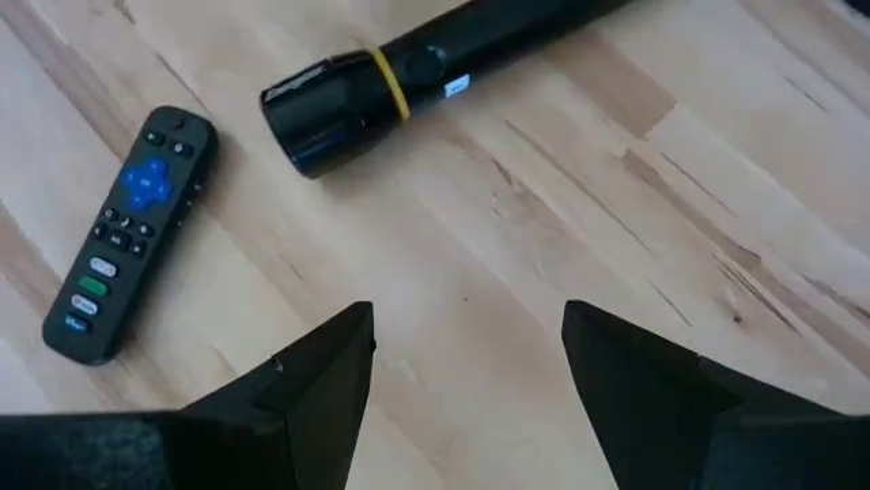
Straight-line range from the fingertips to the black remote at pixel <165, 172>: 19.8cm.
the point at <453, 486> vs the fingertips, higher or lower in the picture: Lower.
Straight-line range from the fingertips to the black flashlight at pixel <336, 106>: 13.3cm.
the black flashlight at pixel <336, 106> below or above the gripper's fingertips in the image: Above.
